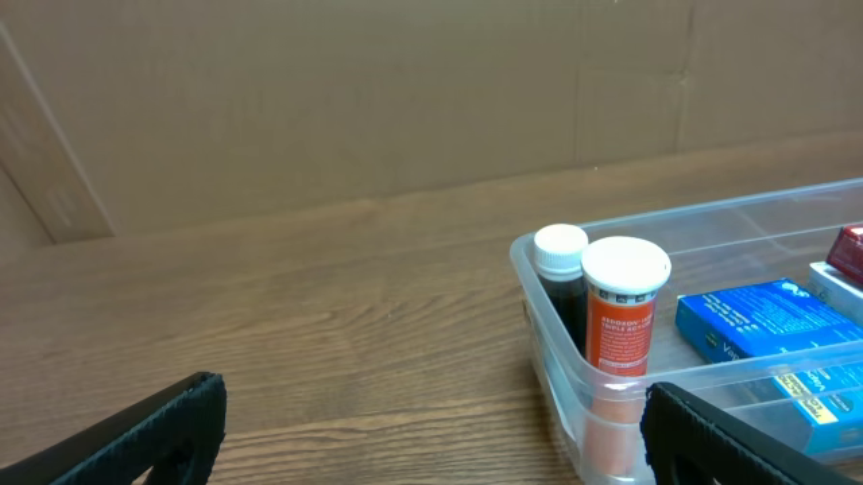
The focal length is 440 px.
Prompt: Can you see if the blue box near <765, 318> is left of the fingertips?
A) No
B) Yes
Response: A

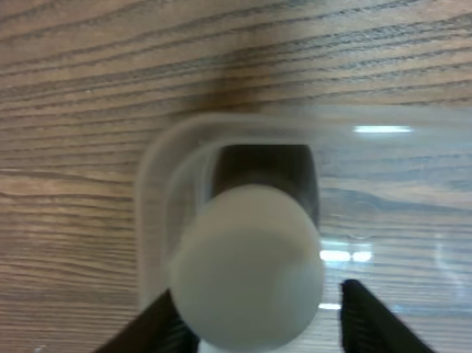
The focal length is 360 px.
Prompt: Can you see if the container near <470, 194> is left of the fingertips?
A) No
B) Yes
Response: A

